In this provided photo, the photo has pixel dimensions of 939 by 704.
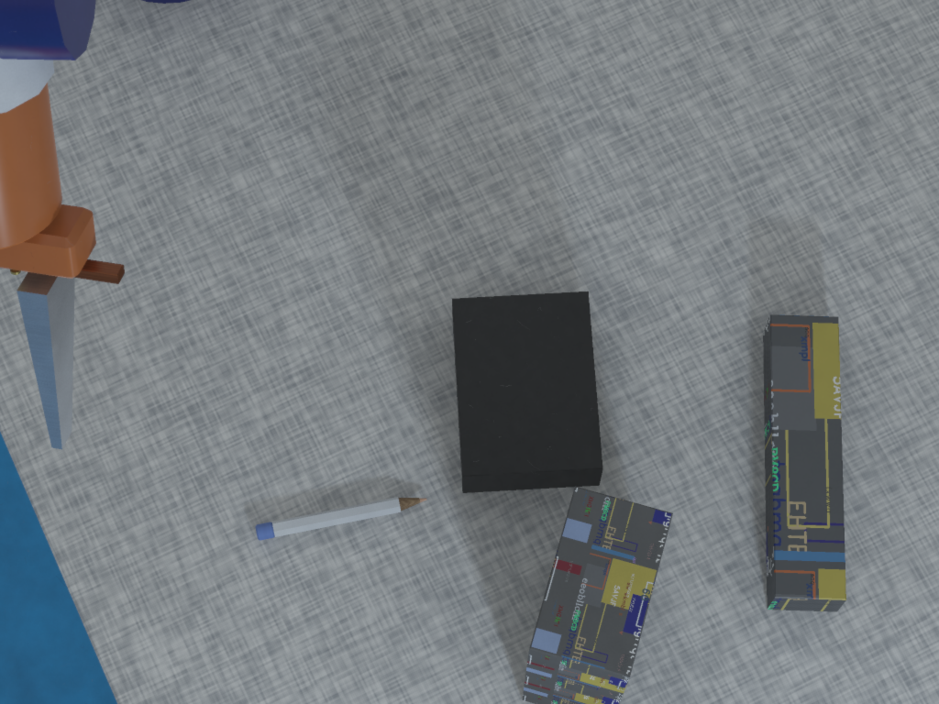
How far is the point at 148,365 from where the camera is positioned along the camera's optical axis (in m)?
1.42

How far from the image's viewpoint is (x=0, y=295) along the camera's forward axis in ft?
4.72

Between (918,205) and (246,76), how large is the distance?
0.49 metres

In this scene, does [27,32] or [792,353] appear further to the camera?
[792,353]

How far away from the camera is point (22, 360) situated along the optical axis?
142.3 cm

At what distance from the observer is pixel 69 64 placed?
1498 millimetres

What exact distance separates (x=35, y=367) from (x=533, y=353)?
0.45 metres

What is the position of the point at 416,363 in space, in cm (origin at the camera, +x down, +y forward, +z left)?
(0.8, 142.2, 3.7)

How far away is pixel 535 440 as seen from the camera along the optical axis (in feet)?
4.46

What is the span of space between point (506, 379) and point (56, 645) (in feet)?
3.13

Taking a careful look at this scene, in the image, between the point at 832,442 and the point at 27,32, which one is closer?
the point at 27,32

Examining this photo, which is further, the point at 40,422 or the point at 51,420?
the point at 40,422

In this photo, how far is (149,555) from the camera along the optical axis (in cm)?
137.7

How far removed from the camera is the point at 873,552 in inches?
54.22

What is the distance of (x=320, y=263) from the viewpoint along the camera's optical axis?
1.45 m

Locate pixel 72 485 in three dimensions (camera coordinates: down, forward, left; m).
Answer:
(0.091, 1.393, 0.269)

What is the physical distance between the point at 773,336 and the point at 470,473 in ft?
0.74
